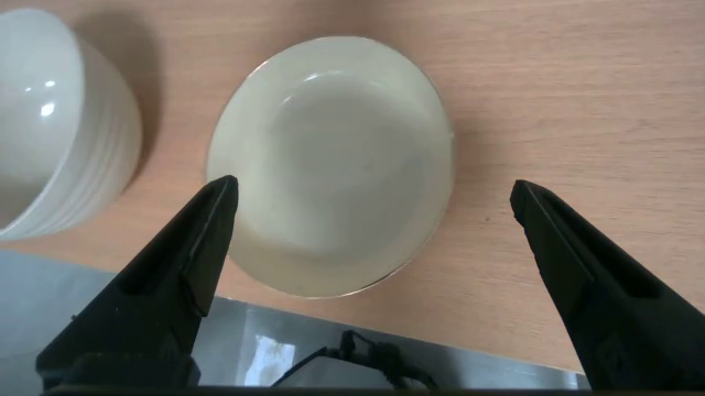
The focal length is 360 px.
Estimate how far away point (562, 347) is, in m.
0.185
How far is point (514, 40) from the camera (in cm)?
20.6
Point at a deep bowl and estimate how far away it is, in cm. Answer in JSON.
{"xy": [55, 121], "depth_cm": 29.3}
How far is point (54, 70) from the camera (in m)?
0.277
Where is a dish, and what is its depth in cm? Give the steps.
Location: (329, 165)
Endpoints: (297, 45), (368, 286)
Size in pixels = √((368 − 297)² + (286 − 45)²) = 251 px
Physical size ≈ 15.2 cm
Distance from the camera = focal length × physical size ÷ size in pixels = 360 × 15.2 ÷ 251 = 21.8 cm
